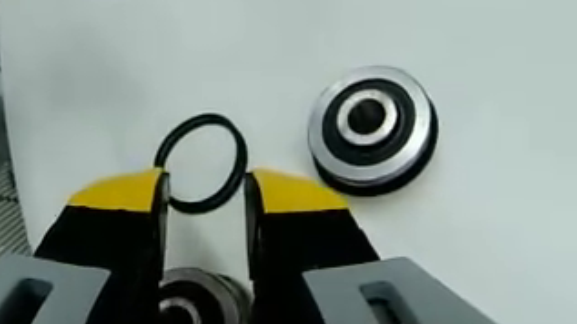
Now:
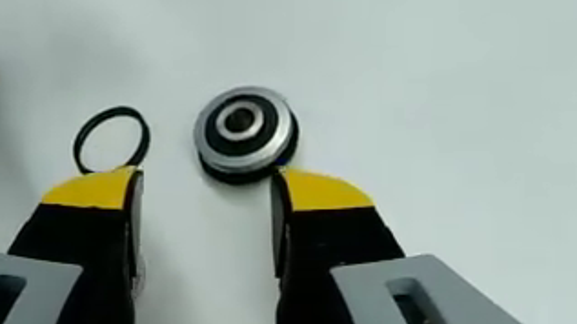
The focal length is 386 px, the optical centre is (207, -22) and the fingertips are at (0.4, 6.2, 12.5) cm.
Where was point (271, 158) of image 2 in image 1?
[412, 160]
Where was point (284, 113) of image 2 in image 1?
[421, 101]
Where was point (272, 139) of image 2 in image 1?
[410, 137]
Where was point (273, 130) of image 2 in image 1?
[411, 125]
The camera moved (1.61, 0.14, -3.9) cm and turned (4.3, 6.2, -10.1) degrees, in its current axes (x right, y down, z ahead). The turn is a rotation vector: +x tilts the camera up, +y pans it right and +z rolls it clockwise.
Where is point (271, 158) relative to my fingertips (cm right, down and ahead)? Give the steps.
Match in image 1: (412, 160)
Lens distortion: too large to triangulate
Estimated depth ~ 13.6 cm
Right of the camera ~ 2.5 cm
Down from the camera ~ 6.9 cm
Offset = (right, down, depth) - fingertips = (2.5, 6.9, 13.6) - (0.4, 6.2, 12.5) = (2.1, 0.7, 1.1) cm
Would the fingertips close on that exact spot? maybe
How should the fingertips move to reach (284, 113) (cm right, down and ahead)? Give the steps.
Match in image 1: (421, 101)
Lens distortion: too large to triangulate
Estimated depth ~ 14.9 cm
Right of the camera ~ 3.2 cm
Down from the camera ~ 5.5 cm
Offset = (right, down, depth) - fingertips = (3.2, 5.5, 14.9) - (0.4, 6.2, 12.5) = (2.8, -0.7, 2.4) cm
Would the fingertips close on that exact spot? no
